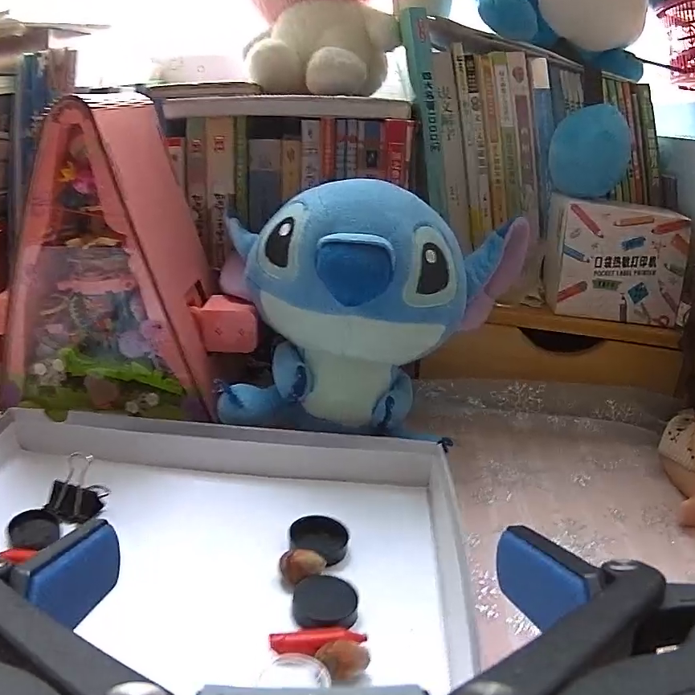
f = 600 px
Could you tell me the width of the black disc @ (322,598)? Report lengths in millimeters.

32 millimeters

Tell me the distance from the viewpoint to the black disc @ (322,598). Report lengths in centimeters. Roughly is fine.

28 centimeters

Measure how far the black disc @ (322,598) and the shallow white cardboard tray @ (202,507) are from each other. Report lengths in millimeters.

110 millimeters

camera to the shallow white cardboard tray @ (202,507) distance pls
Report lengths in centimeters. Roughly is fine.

36 centimeters

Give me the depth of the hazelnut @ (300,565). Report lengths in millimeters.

298 millimeters

